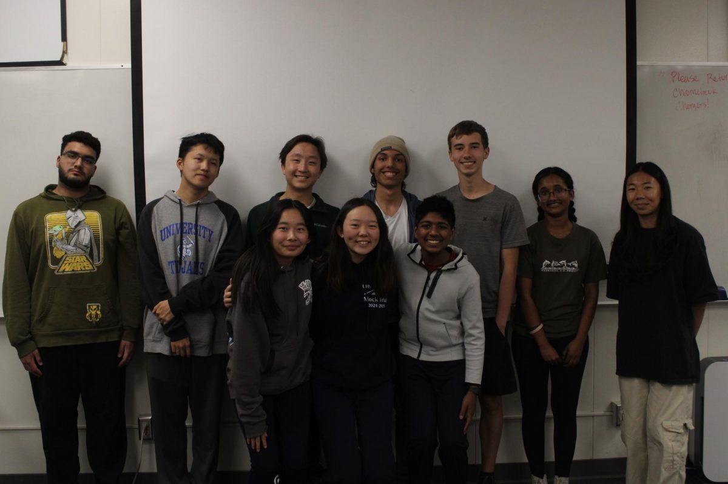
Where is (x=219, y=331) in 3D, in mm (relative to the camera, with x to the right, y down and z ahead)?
(-662, 411, 2029)

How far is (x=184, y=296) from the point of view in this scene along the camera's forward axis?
1.92m

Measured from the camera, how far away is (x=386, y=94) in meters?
2.30

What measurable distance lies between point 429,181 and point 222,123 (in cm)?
111

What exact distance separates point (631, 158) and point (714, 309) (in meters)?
0.99

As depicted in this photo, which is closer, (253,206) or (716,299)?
(716,299)

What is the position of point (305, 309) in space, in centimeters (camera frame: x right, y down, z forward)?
(-23, 27, 173)

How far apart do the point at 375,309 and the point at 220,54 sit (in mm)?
1523

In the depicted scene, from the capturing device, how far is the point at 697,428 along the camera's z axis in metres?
2.38

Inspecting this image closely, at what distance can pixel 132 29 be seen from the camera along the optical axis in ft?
7.26

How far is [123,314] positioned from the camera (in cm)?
213

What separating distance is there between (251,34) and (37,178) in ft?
4.35

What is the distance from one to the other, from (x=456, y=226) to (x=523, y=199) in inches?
20.5

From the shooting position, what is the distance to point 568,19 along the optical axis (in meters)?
2.32

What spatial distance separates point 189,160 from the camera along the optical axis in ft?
6.59

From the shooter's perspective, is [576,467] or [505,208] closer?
[505,208]

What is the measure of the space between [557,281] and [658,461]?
2.75 ft

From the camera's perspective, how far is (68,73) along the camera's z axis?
227 centimetres

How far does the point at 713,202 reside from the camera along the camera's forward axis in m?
2.44

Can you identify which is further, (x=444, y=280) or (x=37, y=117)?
(x=37, y=117)

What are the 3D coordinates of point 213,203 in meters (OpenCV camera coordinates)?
(-0.70, -0.18, 2.07)
